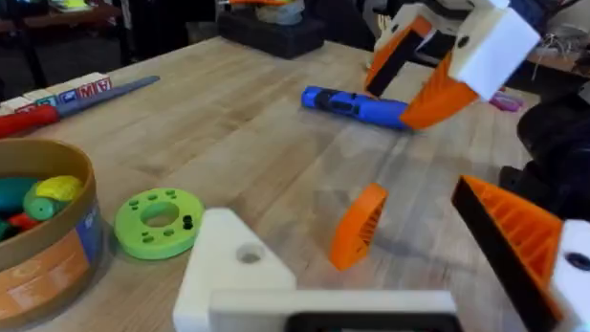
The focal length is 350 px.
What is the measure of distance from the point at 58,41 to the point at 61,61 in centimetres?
52.2

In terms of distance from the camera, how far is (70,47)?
2946mm

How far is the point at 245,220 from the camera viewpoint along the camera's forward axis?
0.390m

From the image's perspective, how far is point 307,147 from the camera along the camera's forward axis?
1.719ft

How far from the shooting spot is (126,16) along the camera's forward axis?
8.395 feet

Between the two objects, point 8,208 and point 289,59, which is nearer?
point 8,208

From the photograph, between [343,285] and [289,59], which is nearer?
[343,285]

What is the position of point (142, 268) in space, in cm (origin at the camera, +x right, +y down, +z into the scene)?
(-14.4, 9.6, 32.7)

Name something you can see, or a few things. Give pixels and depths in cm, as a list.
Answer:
- blue screwdriver (360,105): 58.5 cm

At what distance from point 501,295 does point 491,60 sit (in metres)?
0.240

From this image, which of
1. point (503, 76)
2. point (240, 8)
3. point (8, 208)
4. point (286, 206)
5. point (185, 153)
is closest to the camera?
point (503, 76)

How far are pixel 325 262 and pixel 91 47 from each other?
3383mm

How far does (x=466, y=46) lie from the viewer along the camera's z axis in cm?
23.9

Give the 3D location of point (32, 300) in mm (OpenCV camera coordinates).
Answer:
(-194, 100, 256)

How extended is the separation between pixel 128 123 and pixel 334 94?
335 millimetres

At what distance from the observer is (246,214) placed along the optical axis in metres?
0.397

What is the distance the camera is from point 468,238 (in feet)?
1.326

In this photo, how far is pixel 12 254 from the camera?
224mm
